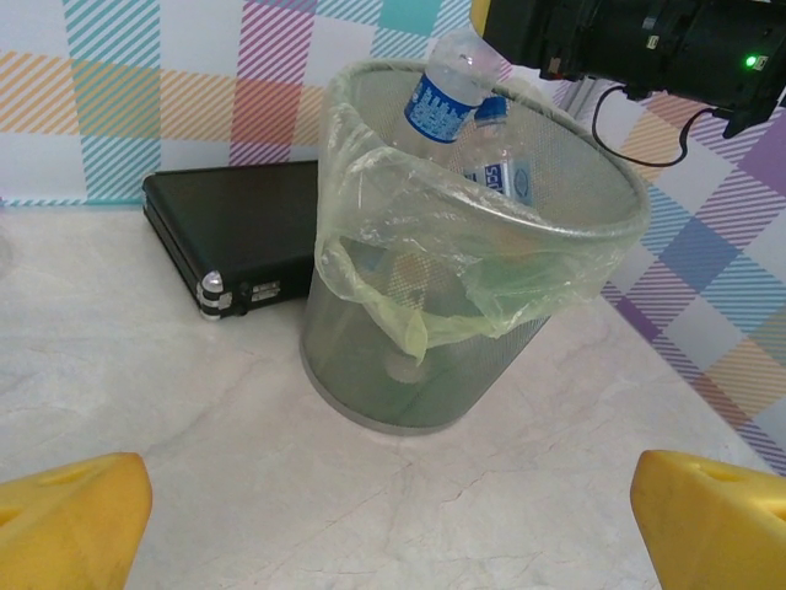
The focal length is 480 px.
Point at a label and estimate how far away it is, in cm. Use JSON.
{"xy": [437, 116], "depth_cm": 40.5}
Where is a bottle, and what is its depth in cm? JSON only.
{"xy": [462, 68], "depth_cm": 37.3}
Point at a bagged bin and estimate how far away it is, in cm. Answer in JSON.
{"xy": [440, 275], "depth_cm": 31.4}
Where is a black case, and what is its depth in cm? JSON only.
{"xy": [236, 228], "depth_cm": 54.2}
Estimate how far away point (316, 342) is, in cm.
47.4
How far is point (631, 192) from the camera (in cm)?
40.1
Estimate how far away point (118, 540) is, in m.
0.083
